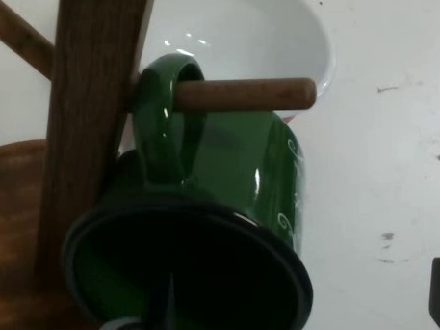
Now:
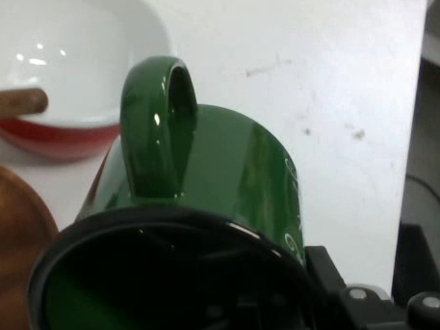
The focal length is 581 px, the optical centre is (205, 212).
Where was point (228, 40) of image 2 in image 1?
[360, 53]
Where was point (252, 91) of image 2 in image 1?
[384, 108]
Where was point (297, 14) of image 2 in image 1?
[427, 37]
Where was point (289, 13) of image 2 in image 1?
[420, 35]
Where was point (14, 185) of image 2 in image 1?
hidden
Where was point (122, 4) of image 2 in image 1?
[280, 1]
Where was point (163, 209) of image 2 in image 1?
moved
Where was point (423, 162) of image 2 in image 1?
out of view
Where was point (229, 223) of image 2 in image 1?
moved
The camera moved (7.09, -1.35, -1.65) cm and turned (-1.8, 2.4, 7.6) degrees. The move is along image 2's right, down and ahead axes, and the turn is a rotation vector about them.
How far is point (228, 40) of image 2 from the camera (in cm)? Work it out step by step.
Same point in image 1: (360, 53)
Lens distortion: small
Without the rotation = (360, 53) rotated by (1.8, -2.4, -7.6) degrees = (312, 17)
Disparity in x = 312 - 228 = 84 px
Pixels from centre = 312 - 205 = 107 px
Depth = (focal length * move right - pixels from centre * move ahead) / disparity = (581 * 7.09 - 107 * (-1.65)) / 84 = (4119.29 - (-176.55)) / 84 = 4295.84 / 84 = 51.1 cm
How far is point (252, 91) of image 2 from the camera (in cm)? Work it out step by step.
Same point in image 1: (384, 108)
Lens distortion: small
Without the rotation = (384, 108) rotated by (1.8, -2.4, -7.6) degrees = (342, 69)
Disparity in x = 342 - 252 = 90 px
Pixels from centre = 342 - 205 = 137 px
Depth = (focal length * move right - pixels from centre * move ahead) / disparity = (581 * 7.09 - 137 * (-1.65)) / 90 = (4119.29 - (-226.05)) / 90 = 4345.34 / 90 = 48.3 cm
